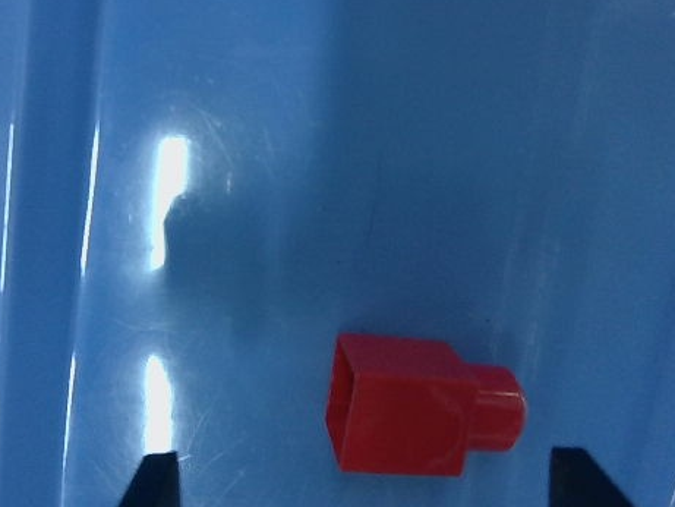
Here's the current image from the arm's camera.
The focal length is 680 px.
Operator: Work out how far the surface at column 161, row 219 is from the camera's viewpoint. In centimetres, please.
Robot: Approx. 22.6 cm.
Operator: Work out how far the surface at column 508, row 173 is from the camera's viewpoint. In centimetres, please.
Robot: Approx. 23.3 cm.
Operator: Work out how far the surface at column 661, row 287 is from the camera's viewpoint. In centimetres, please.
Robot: Approx. 25.5 cm.
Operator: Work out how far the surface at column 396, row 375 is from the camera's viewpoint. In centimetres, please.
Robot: Approx. 21.0 cm.
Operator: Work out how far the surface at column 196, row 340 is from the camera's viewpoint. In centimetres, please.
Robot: Approx. 23.6 cm.
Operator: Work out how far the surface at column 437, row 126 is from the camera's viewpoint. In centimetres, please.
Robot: Approx. 22.7 cm.
